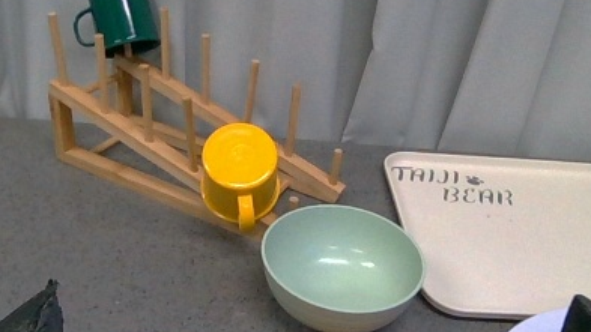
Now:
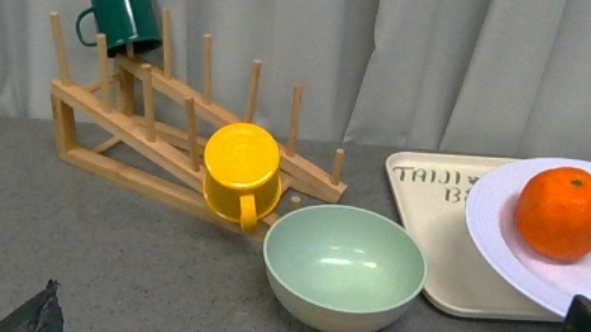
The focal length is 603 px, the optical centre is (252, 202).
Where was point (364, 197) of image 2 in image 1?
[363, 197]
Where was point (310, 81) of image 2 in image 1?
[308, 81]
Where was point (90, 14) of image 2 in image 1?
[88, 14]
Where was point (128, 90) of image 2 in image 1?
[126, 91]
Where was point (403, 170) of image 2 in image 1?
[402, 170]
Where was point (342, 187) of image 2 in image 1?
[340, 186]
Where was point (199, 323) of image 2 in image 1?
[197, 324]
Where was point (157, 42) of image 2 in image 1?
[155, 43]
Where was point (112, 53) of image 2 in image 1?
[110, 53]
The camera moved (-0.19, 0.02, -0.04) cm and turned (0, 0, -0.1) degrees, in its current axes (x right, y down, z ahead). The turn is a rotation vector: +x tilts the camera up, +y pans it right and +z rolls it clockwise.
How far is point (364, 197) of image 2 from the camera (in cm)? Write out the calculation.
In image 1: (363, 197)
Lens distortion: small
Without the rotation = (363, 197) rotated by (0, 0, 0.1) degrees = (363, 197)
Disparity in x = 363 − 364 = -1 px, too small to triangulate
Depth by eye ≈ 67.9 cm
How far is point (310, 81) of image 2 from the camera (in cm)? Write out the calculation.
In image 1: (308, 81)
Lens distortion: small
Without the rotation = (308, 81) rotated by (0, 0, 0.1) degrees = (308, 81)
Disparity in x = 308 − 310 = -2 px, too small to triangulate
Depth by eye ≈ 73.0 cm
